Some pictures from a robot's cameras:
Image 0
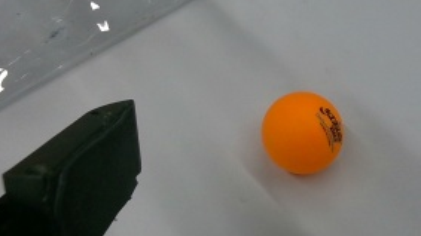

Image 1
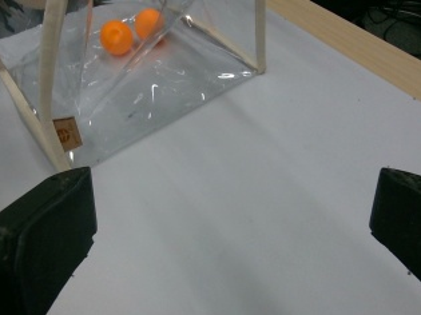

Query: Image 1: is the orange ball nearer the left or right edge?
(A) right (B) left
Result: B
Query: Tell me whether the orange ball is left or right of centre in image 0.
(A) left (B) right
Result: B
